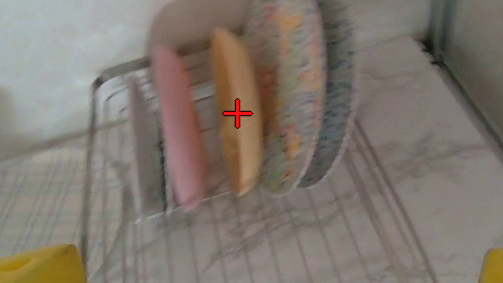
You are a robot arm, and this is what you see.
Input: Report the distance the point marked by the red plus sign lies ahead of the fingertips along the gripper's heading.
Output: ~30 centimeters.
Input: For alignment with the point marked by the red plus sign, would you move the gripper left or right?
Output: Left.
